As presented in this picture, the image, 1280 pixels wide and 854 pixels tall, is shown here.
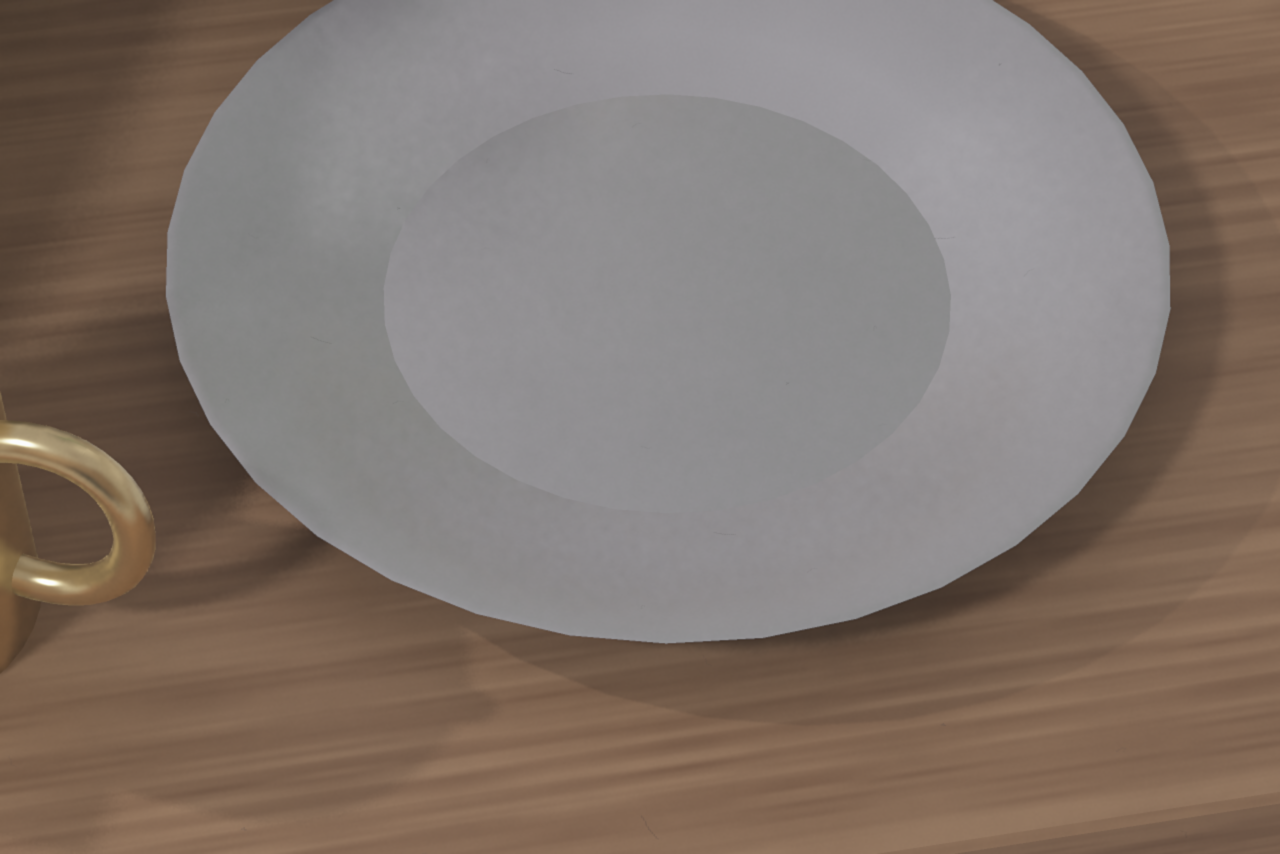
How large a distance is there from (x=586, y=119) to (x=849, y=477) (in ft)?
0.48

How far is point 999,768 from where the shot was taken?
747 millimetres

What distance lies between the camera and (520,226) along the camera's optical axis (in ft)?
2.81

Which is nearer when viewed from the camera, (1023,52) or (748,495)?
(748,495)

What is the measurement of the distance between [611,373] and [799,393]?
0.05 meters

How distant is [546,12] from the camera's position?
2.941ft

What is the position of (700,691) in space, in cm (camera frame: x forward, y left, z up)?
(76.1, -1.5, -6.4)

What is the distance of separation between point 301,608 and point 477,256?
0.12 meters

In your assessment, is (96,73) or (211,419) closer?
(211,419)

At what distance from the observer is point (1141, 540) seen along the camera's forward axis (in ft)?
2.60

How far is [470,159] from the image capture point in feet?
2.86

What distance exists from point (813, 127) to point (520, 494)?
0.16 meters

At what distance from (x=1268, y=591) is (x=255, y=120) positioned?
0.30m

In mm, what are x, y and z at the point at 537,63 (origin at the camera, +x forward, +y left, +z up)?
(890, 29, 103)

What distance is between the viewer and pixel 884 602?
0.75 metres

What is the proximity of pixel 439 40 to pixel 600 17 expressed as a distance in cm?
4.7

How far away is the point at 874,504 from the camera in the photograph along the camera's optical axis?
0.79 m

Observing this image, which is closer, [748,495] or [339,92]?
[748,495]

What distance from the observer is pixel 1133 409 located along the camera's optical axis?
0.79 meters

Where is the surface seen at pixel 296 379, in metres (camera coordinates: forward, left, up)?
(0.806, 0.088, 0.012)

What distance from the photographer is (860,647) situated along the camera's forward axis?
0.77 metres
